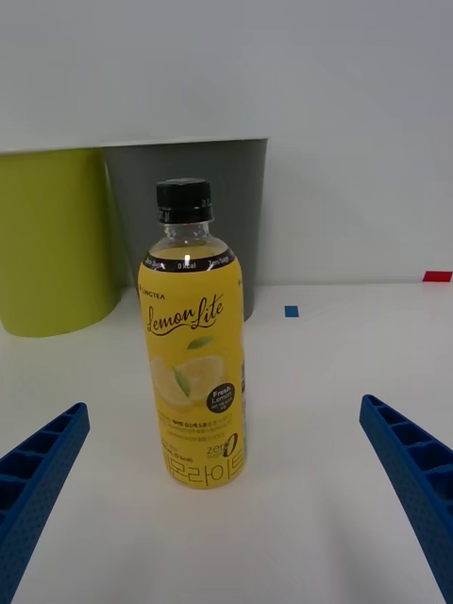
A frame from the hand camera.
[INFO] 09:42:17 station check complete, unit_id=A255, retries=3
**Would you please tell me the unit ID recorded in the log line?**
The unit ID recorded in the log line is A255.

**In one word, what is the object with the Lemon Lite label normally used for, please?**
Drinking

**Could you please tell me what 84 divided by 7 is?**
84 divided by 7 is 12.

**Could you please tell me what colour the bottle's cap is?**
Black

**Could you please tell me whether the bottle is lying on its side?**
No, the bottle is standing upright.

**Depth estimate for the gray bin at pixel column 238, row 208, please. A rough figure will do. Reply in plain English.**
Close to 412 mm.

